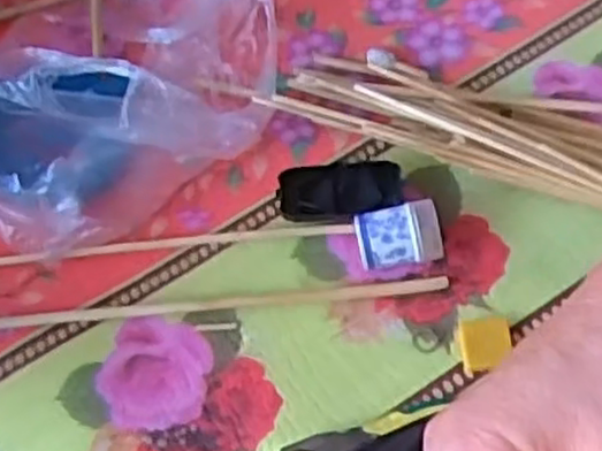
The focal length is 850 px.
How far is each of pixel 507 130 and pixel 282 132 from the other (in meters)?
0.208

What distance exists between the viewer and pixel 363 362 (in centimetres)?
70.6

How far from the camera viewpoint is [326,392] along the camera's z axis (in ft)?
2.273

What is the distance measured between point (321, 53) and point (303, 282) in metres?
0.245

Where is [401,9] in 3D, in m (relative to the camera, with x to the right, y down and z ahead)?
(0.103, -0.221, 0.875)

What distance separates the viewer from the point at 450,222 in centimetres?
75.9

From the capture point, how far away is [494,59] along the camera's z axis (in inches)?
33.10

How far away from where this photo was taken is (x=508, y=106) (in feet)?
2.631

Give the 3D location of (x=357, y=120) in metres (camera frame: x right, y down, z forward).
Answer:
(0.051, -0.095, 0.767)

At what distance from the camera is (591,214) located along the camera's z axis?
0.734 metres

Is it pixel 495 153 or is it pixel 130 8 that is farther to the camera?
pixel 130 8

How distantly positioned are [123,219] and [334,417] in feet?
0.843

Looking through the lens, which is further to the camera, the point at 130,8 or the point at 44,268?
the point at 130,8

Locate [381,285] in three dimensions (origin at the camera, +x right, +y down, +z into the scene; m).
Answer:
(0.068, 0.051, 0.732)

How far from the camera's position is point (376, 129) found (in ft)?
2.523

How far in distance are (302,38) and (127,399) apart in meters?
0.399

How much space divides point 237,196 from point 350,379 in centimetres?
19.9

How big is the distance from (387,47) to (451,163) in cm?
15.2

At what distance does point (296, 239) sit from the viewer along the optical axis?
75.3 cm

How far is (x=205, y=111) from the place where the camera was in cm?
72.3
